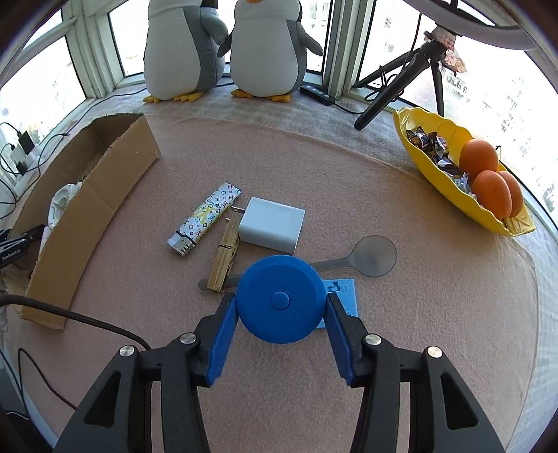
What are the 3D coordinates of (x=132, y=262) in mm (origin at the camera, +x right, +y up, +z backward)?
(-139, -19, -169)

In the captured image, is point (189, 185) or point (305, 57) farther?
point (305, 57)

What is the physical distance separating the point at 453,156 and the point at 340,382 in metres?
0.364

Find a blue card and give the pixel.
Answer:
(344,296)

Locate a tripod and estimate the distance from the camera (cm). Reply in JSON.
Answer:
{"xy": [401, 80], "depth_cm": 19.4}

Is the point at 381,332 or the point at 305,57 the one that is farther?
the point at 305,57

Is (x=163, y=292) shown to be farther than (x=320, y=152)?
No

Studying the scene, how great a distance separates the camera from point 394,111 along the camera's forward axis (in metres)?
0.197

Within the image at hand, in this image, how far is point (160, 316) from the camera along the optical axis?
15.0 centimetres

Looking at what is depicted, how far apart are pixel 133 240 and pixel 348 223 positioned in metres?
0.210

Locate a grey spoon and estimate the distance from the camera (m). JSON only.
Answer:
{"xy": [373, 256], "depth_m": 0.169}

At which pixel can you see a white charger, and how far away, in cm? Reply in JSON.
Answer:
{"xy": [272, 225], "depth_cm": 16.5}

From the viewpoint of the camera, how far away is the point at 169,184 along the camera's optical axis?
0.691 ft

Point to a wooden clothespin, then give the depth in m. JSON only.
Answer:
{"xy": [225, 260], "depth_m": 0.161}

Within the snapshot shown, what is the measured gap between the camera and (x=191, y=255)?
0.175m

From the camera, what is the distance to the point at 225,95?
31.3cm

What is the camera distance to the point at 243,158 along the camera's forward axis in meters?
0.229

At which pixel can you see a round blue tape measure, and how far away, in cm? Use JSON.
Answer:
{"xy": [281, 300], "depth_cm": 10.8}

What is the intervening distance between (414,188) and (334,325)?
0.217 metres

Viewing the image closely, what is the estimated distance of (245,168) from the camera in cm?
22.2

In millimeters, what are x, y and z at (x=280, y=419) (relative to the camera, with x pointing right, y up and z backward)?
(0, -130, -119)

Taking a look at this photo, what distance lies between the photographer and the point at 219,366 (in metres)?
0.073

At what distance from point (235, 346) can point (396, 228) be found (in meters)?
0.182
